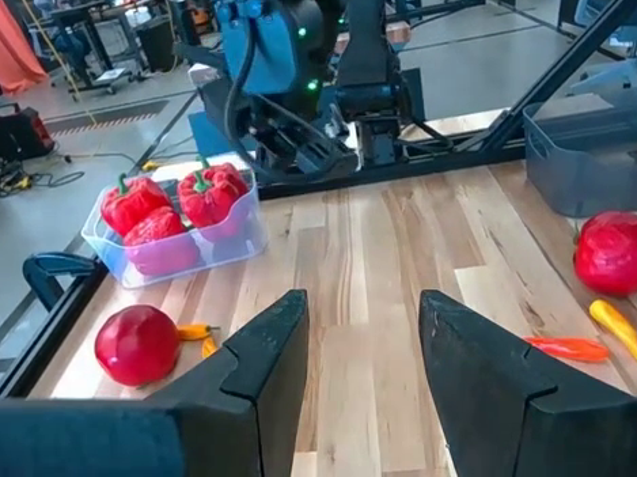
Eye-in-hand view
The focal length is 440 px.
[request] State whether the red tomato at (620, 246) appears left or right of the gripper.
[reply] right
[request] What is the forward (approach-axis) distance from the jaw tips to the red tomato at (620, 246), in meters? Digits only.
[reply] 0.225
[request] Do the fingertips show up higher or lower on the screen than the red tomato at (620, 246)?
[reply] lower
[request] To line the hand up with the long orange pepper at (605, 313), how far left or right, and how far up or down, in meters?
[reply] 0.207 to the right, 0.119 down
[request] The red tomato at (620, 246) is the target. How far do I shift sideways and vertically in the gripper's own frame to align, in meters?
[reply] 0.218 to the right, 0.069 down
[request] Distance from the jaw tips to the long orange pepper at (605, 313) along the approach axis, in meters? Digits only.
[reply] 0.208
